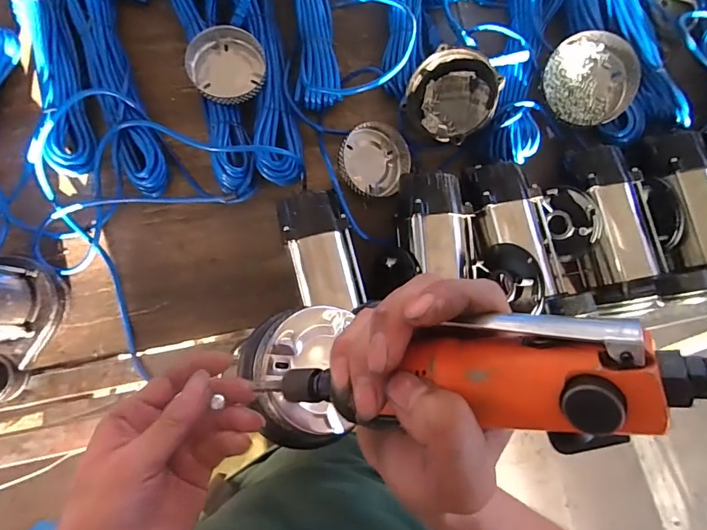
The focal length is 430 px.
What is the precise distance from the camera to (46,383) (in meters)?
0.59

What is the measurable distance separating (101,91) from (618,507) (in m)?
1.90

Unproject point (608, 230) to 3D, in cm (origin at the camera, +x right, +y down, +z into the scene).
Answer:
(35.3, -4.8, 57.5)

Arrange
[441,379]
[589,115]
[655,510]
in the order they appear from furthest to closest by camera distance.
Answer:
[655,510] → [589,115] → [441,379]

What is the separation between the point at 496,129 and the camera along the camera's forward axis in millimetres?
623

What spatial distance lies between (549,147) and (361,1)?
15.35 inches

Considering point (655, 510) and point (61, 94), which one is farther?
point (655, 510)

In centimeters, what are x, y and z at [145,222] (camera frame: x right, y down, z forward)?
(-29.8, -6.2, 61.9)

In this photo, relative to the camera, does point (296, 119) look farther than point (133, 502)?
Yes

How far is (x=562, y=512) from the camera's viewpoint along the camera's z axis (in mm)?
1460

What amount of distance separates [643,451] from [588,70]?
1464 mm

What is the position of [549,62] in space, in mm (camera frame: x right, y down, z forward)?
(299, -310, 625)

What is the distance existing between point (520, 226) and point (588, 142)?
9.00 inches

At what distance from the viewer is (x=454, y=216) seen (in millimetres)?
566

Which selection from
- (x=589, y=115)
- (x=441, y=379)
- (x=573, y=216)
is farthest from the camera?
(x=589, y=115)

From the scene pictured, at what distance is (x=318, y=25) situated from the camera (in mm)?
628

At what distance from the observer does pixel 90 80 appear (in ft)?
2.00

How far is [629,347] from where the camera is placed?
0.14 metres

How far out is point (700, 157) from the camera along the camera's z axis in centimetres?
58.2

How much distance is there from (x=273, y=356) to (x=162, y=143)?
1.408ft

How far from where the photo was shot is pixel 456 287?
0.17 m

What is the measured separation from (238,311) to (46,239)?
0.940 feet

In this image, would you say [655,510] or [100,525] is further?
[655,510]
